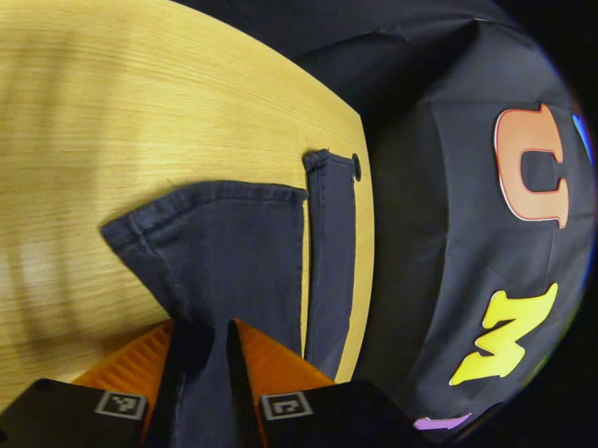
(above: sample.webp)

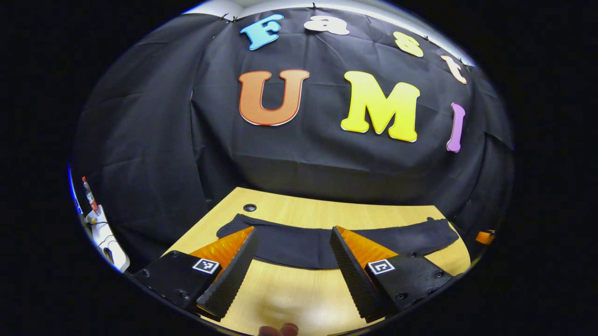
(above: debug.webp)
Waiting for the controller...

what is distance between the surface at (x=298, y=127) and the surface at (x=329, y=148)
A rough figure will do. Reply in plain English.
Going straight from the surface at (x=298, y=127) to the surface at (x=329, y=148) covers 14cm.
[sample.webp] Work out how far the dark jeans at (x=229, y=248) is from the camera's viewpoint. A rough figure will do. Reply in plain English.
The camera's distance to the dark jeans at (x=229, y=248) comes out to 15cm.
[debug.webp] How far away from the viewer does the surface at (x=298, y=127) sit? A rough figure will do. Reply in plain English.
From the lens, the surface at (x=298, y=127) is about 54cm away.
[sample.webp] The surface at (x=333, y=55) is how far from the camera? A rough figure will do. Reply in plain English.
The range from the camera to the surface at (x=333, y=55) is 53cm.
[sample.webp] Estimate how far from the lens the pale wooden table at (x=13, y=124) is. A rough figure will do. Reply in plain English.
Measured from the camera, the pale wooden table at (x=13, y=124) is 5cm away.
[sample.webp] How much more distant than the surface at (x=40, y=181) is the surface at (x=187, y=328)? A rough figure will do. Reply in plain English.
How much farther the surface at (x=187, y=328) is than the surface at (x=40, y=181) from the camera: 5cm.
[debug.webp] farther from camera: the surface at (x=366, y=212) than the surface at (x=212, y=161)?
No
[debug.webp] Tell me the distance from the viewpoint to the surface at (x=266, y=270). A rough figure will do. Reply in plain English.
Relative to the camera, the surface at (x=266, y=270) sits at a depth of 27cm.
